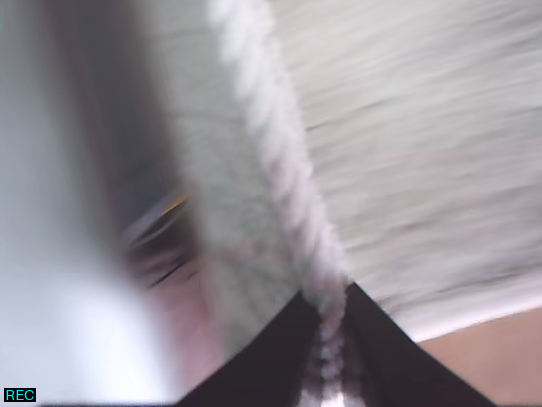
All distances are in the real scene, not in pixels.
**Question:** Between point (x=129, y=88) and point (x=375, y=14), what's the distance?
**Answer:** 8.5 cm.

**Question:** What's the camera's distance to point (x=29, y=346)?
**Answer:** 21.4 cm.

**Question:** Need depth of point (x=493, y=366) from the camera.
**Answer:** 18.9 cm.

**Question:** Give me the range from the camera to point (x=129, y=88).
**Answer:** 18.8 cm.

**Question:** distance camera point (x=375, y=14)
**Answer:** 16.6 cm.

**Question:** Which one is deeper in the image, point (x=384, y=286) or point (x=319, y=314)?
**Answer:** Point (x=384, y=286).

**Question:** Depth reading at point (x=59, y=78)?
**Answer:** 19.1 cm.

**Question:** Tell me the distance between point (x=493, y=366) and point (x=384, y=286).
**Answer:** 4.8 cm.

